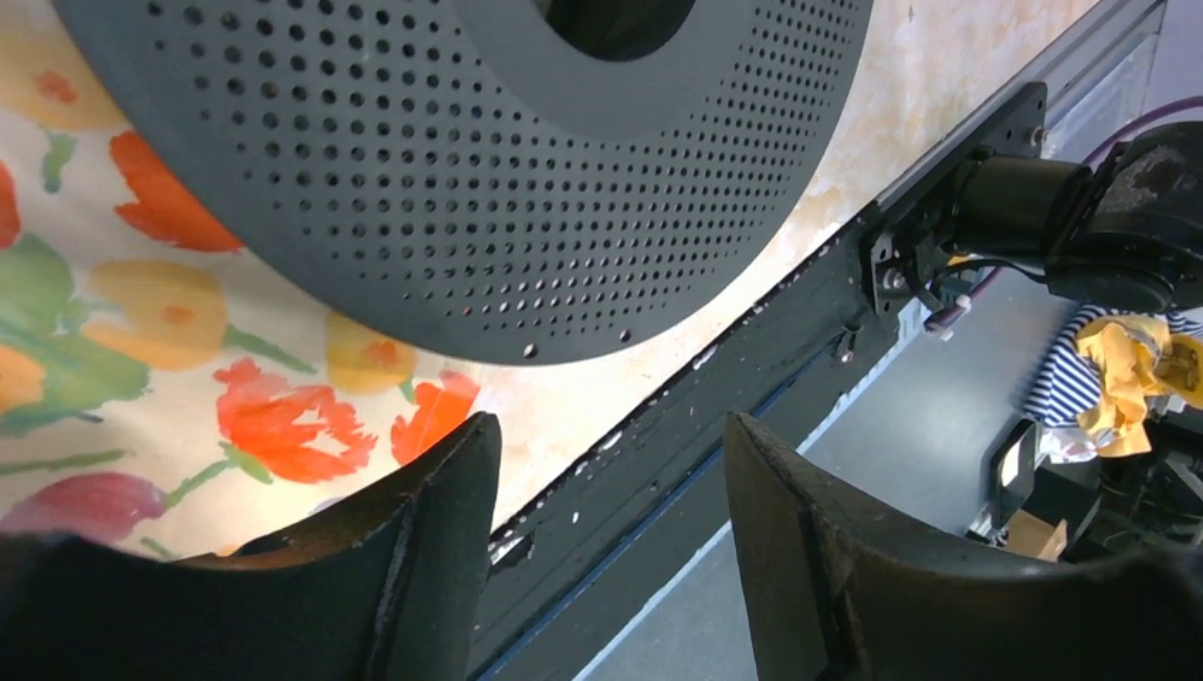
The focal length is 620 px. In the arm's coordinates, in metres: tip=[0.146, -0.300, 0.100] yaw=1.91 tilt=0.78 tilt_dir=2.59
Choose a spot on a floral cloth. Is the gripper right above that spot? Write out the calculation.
Floral cloth: at (210, 405)
Going straight down, the gripper lands at: (494, 340)
Error right in the picture ≈ -0.077 m
Error up in the picture ≈ -0.002 m
Picture right, in the arm's axes = (cos(yaw), sin(yaw)) = (cos(1.91), sin(1.91)) = (-0.333, 0.943)
Picture up, in the arm's axes = (-sin(yaw), cos(yaw)) = (-0.943, -0.333)
Move = error right × picture right + error up × picture up = -0.077 × (-0.333, 0.943) + (-0.002) × (-0.943, -0.333) = (0.028, -0.072) m
New position = tip + move = (0.146, -0.300) + (0.028, -0.072) = (0.174, -0.372) m
Length of the move = √(0.028² + (-0.072)²) = 0.077 m
Lined up (within 0.02 m)? 0.077 ≥ 0.02, so no
